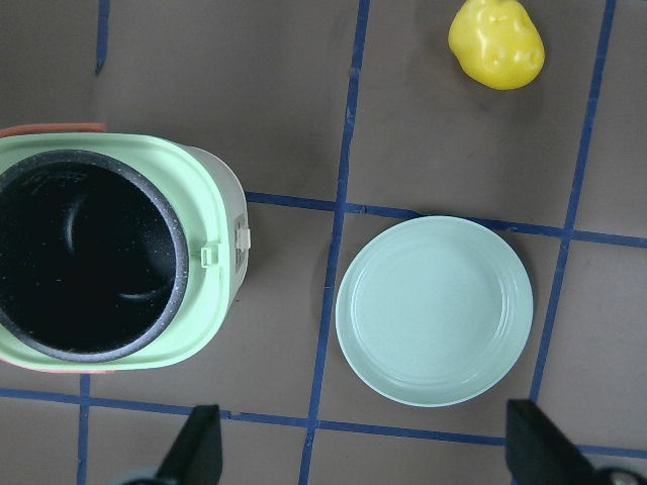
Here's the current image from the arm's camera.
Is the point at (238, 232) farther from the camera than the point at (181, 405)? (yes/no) no
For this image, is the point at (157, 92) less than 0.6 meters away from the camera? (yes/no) yes
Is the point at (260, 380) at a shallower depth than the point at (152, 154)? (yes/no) no
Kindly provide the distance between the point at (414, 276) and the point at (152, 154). 0.290 meters
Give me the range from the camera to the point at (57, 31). 0.443 meters
